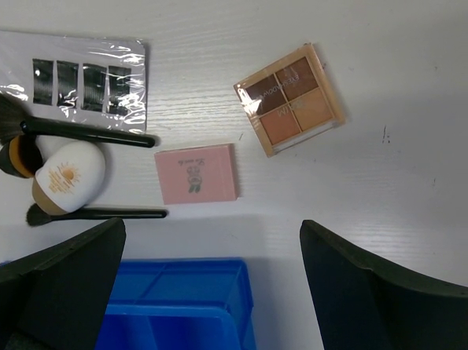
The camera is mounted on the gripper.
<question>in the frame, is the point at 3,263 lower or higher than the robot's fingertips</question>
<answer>Lower</answer>
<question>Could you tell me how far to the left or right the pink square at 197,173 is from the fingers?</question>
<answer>Left by 2 cm</answer>
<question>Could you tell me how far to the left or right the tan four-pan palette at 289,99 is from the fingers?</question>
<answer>Right by 6 cm</answer>
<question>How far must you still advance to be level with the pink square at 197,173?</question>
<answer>11 cm</answer>
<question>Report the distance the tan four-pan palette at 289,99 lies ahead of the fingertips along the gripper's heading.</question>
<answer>13 cm</answer>
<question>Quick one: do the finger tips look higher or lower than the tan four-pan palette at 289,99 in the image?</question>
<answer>Lower</answer>
